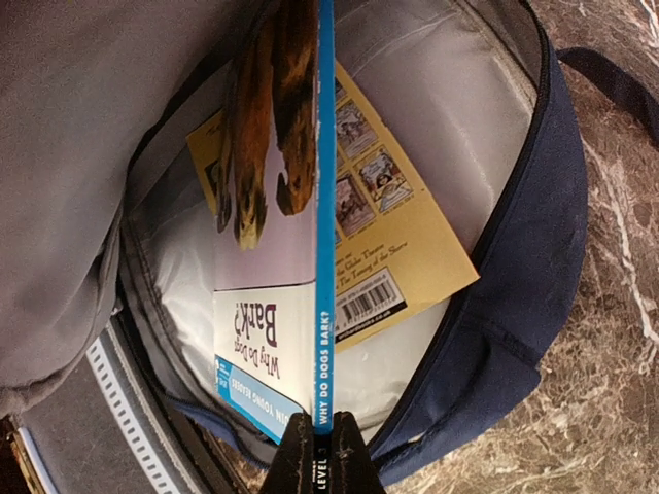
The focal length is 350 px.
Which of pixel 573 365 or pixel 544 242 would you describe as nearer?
pixel 544 242

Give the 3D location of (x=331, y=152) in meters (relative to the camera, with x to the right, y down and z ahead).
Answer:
(0.003, -0.023, 0.084)

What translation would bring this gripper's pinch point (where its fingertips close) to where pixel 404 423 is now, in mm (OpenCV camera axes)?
(38, 28, 50)

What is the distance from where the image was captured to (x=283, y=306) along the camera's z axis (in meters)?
0.112

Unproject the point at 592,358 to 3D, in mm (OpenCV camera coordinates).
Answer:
(174, 71, 171)

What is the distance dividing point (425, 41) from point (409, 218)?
10.7 cm

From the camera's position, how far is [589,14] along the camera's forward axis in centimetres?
17.2

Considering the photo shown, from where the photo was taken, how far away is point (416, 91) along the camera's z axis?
0.175 m

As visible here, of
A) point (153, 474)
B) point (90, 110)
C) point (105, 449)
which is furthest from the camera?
point (105, 449)

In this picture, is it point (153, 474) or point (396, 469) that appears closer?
point (396, 469)

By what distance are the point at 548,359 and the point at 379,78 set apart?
0.652ft

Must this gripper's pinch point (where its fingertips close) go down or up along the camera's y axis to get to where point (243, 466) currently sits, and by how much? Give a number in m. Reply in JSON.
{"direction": "down", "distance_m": 0.133}

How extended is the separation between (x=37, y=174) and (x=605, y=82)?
1.062ft

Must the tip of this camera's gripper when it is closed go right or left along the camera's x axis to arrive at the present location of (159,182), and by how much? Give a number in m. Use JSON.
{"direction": "left", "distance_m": 0.126}

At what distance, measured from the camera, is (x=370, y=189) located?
0.176 meters

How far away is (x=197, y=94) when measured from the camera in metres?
0.230

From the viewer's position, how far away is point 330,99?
0.086 meters

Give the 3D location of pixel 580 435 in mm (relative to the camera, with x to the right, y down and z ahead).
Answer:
(174, 126, 168)

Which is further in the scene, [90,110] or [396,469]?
[396,469]

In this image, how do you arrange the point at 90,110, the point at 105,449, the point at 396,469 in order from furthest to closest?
1. the point at 105,449
2. the point at 396,469
3. the point at 90,110

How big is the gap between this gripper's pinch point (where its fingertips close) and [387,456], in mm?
75

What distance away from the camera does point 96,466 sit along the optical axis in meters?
0.328

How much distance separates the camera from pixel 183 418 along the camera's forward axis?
0.278 meters

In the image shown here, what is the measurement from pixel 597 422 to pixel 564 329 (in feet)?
0.244

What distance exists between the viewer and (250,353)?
14.1 centimetres

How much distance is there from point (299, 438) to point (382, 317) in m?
0.103

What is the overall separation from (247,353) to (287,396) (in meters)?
0.043
